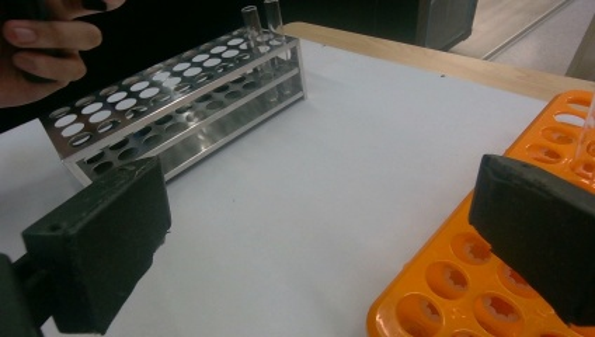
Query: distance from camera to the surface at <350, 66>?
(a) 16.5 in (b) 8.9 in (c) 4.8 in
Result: a
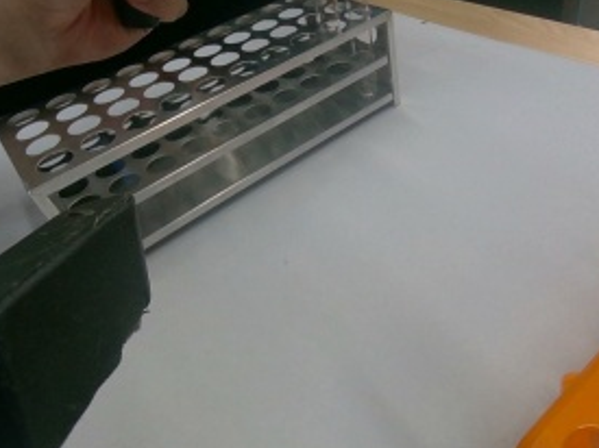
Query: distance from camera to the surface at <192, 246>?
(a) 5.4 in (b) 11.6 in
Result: b
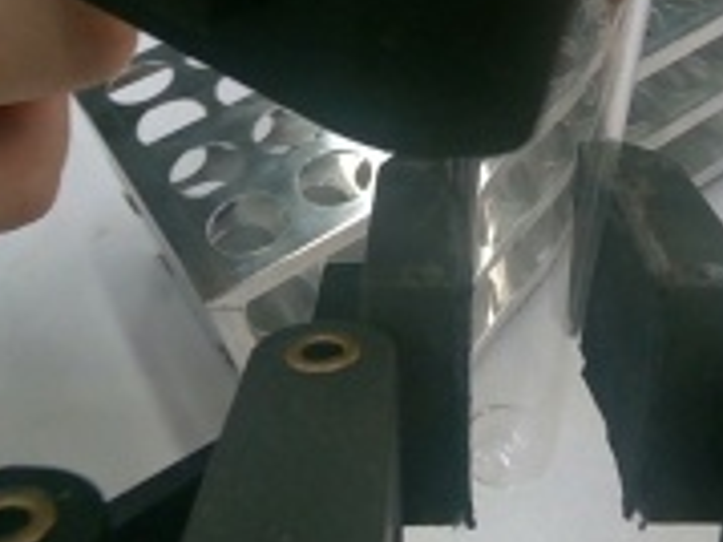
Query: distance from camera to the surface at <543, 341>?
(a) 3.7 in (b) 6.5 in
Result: a
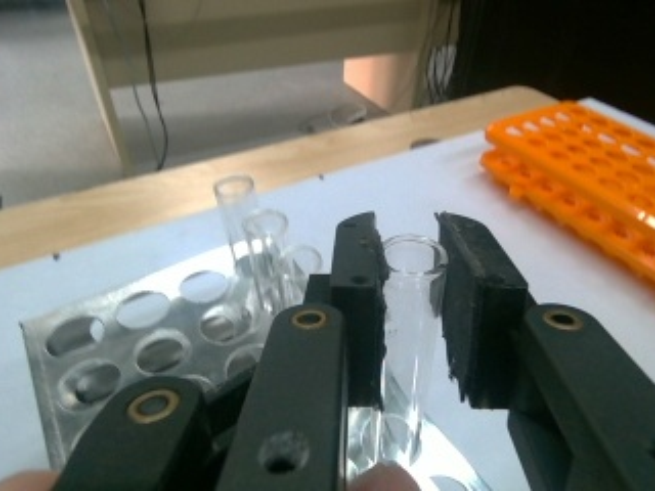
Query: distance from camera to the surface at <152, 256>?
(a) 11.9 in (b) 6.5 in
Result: a
